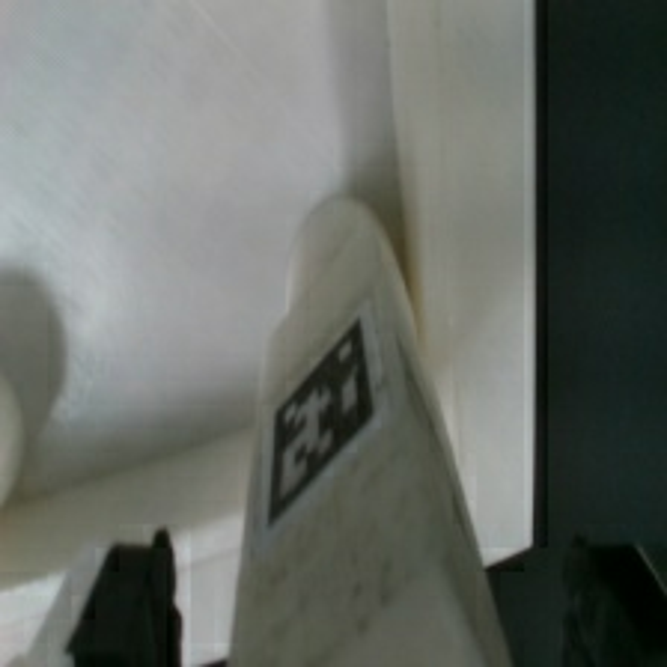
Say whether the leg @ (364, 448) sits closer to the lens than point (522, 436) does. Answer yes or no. Yes.
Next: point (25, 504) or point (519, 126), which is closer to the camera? Point (519, 126).
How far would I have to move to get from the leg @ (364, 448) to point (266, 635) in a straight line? 0.020 m.
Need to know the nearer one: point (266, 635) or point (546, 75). Point (266, 635).
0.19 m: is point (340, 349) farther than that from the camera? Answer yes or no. No.
